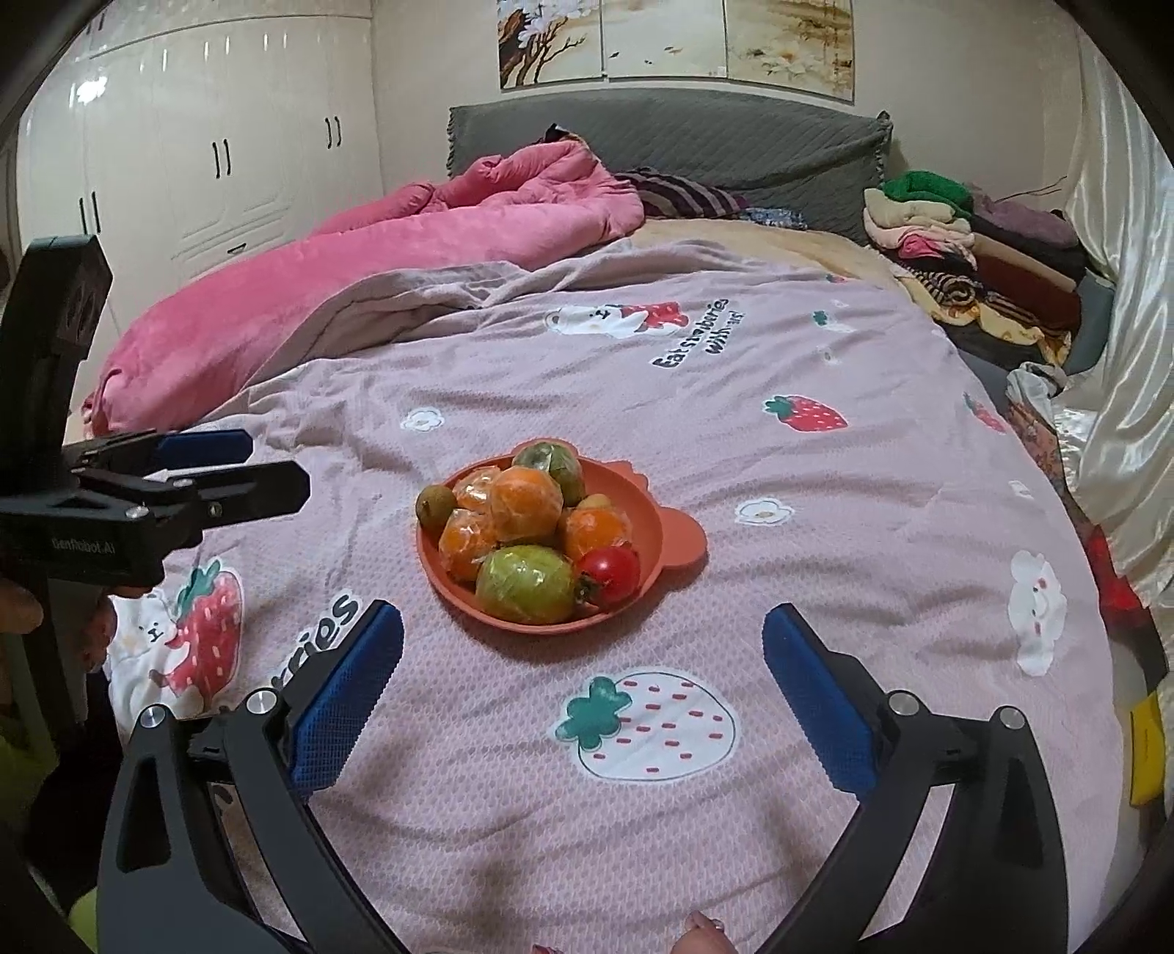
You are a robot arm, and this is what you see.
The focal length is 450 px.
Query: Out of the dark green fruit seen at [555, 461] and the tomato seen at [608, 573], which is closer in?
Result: tomato
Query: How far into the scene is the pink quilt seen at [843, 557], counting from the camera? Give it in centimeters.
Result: 21.8
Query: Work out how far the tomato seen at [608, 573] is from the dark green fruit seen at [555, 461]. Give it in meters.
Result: 0.084
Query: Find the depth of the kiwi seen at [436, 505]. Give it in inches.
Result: 9.7
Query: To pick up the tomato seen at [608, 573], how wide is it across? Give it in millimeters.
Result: 28
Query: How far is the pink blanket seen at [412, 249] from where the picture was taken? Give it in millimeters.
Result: 550
